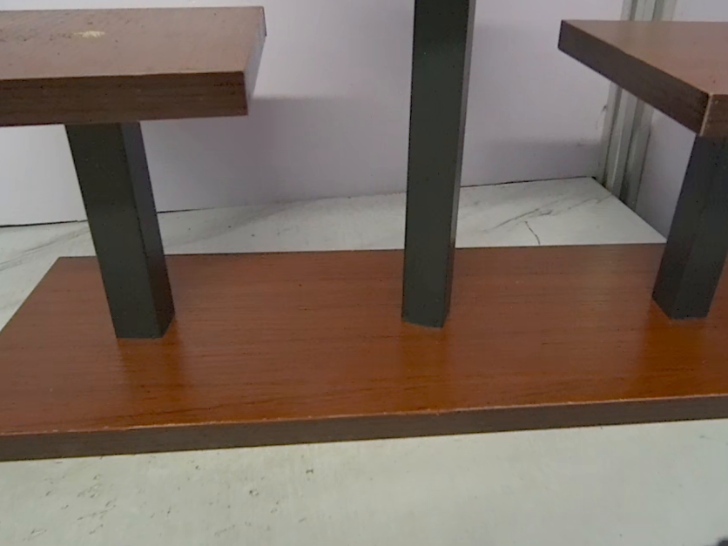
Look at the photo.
* **farther-by the point at x=23, y=256 vs the point at x=468, y=5:** 198 mm
* **the point at x=127, y=270 depth from viewpoint:** 313 mm
* **greater camera distance (the point at x=287, y=295, the point at x=287, y=171):** the point at x=287, y=171
* **estimated 3D distance, the point at x=287, y=171 to the point at x=335, y=212:** 51 mm
